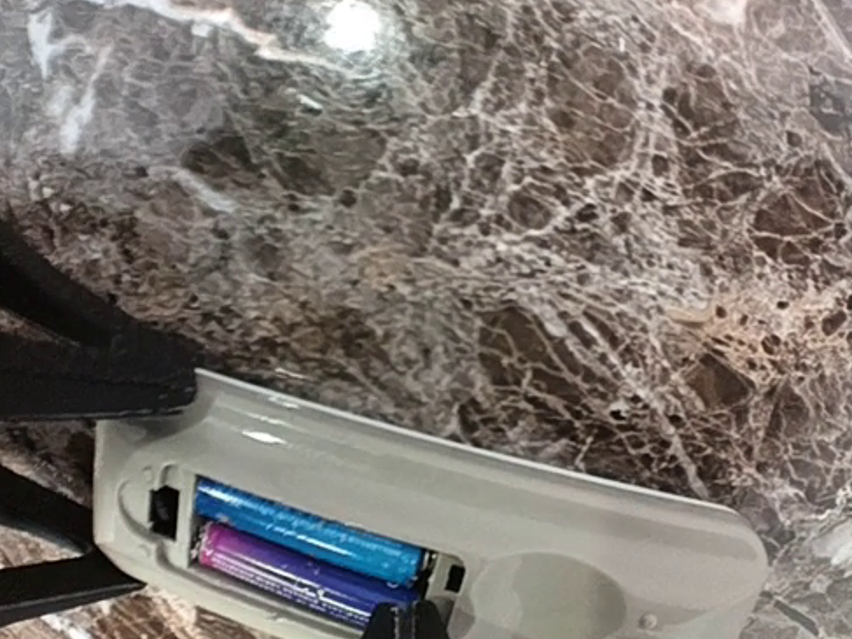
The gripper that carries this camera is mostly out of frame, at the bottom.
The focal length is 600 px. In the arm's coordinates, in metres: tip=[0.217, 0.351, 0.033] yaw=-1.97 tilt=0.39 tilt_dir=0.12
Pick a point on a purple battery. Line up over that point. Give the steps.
Purple battery: at (328, 590)
Going straight down, the gripper lands at: (428, 565)
Error right in the picture ≈ -0.014 m
Error up in the picture ≈ 0.004 m
Picture right, in the arm's axes = (cos(yaw), sin(yaw)) = (cos(-1.97), sin(-1.97)) = (-0.389, -0.921)
Picture up, in the arm's axes = (-sin(yaw), cos(yaw)) = (0.921, -0.389)
Move = error right · picture right + error up · picture up = -0.014 · (-0.389, -0.921) + 0.004 · (0.921, -0.389) = (0.009, 0.011) m
New position = tip + move = (0.217, 0.351) + (0.009, 0.011) = (0.226, 0.362) m
Length of the move = √(0.009² + 0.011²) = 0.014 m
Lined up to begin with (within 0.02 m)? 0.014 < 0.02, so yes
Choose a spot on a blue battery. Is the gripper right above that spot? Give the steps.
Blue battery: at (363, 552)
Going straight down, the gripper lands at: (428, 565)
Error right in the picture ≈ -0.008 m
Error up in the picture ≈ 0.013 m
Picture right, in the arm's axes = (cos(yaw), sin(yaw)) = (cos(-1.97), sin(-1.97)) = (-0.389, -0.921)
Picture up, in the arm's axes = (-sin(yaw), cos(yaw)) = (0.921, -0.389)
Move = error right · picture right + error up · picture up = -0.008 · (-0.389, -0.921) + 0.013 · (0.921, -0.389) = (0.015, 0.002) m
New position = tip + move = (0.217, 0.351) + (0.015, 0.002) = (0.232, 0.353) m
Length of the move = √(0.015² + 0.002²) = 0.015 m
Lined up (within 0.02 m)? 0.015 < 0.02, so yes
